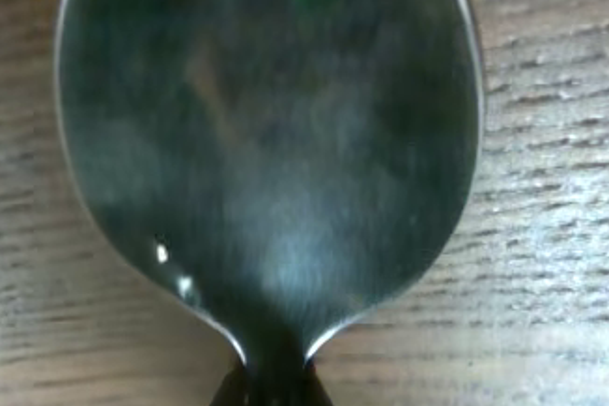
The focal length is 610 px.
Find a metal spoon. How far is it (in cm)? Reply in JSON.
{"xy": [269, 96], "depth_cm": 7.0}
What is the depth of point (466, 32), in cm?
6.5
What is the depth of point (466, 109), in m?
0.069
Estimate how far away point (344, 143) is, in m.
0.072
